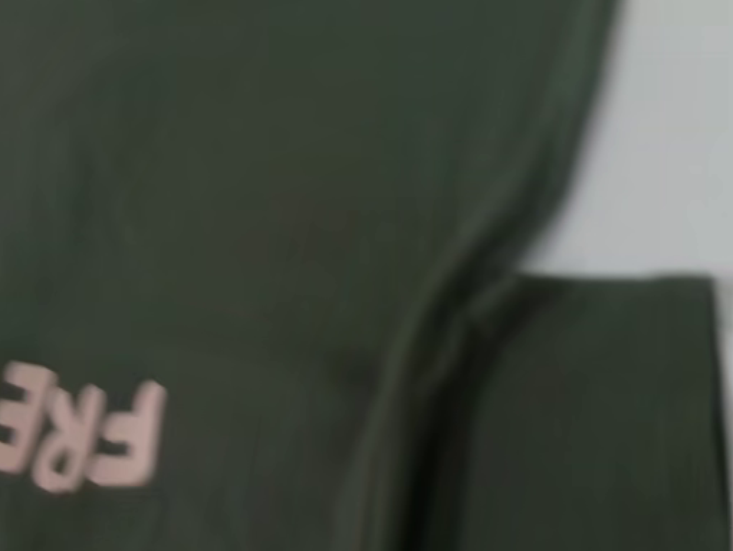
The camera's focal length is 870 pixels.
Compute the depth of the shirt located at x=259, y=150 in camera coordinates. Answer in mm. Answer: Around 451 millimeters.
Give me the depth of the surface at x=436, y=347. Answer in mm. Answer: Around 329 millimeters.
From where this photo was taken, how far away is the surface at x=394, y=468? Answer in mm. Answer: Around 313 millimeters.
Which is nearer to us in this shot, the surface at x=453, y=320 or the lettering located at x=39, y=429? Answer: The surface at x=453, y=320.
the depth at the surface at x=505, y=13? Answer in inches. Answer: Around 16.4 inches.
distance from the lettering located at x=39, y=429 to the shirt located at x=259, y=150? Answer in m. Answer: Around 0.177 meters.
